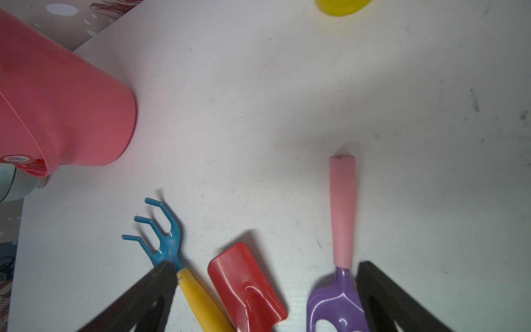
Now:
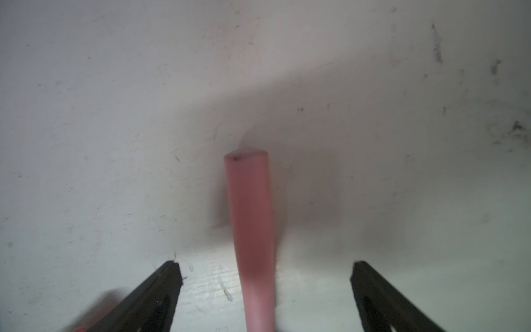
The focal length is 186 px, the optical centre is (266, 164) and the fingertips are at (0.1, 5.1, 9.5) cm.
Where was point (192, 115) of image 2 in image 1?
[309, 136]
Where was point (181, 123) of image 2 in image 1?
[302, 140]
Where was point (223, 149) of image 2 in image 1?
[325, 155]
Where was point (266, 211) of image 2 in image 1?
[353, 188]
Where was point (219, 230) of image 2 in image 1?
[318, 202]
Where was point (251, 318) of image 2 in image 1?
[337, 248]
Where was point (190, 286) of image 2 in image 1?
[296, 234]
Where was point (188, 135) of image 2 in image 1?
[305, 146]
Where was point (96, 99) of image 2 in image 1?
[258, 125]
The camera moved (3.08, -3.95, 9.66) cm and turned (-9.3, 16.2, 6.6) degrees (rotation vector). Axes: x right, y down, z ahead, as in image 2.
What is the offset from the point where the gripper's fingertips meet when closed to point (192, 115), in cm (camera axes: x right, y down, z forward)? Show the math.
In image 1: (309, 136)
Lens distortion: small
With the camera's turn undone = (309, 136) rotated by (9.3, -16.2, -6.6) degrees = (251, 103)
Shift in x = 251 - 192 = 59 px
Pixels from centre = 251 - 266 = -15 px
Depth = (focal length * move right - pixels from centre * move ahead) / shift = (186 * 3.08 - (-15) * 9.66) / 59 = (572.88 - (-144.9)) / 59 = 717.78 / 59 = 12.2 cm
Right of the camera: about -4.8 cm
Down from the camera: about -3.0 cm
From the fingertips = (right, down, depth) - fingertips = (-4.8, -3.0, 12.2) - (0.1, 5.1, 9.5) = (-4.9, -8.1, 2.7) cm
Between the fingers? no
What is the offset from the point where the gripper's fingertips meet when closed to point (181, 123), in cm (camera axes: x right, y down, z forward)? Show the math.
In image 1: (302, 140)
Lens distortion: small
With the camera's turn undone = (302, 140) rotated by (9.3, -16.2, -6.6) degrees = (244, 108)
Shift in x = 244 - 181 = 63 px
Pixels from centre = 244 - 266 = -22 px
Depth = (focal length * move right - pixels from centre * move ahead) / shift = (186 * 3.08 - (-22) * 9.66) / 63 = (572.88 - (-212.52)) / 63 = 785.4 / 63 = 12.5 cm
Right of the camera: about -5.7 cm
Down from the camera: about -2.5 cm
From the fingertips = (right, down, depth) - fingertips = (-5.7, -2.5, 12.5) - (0.1, 5.1, 9.5) = (-5.8, -7.6, 3.0) cm
Between the fingers? no
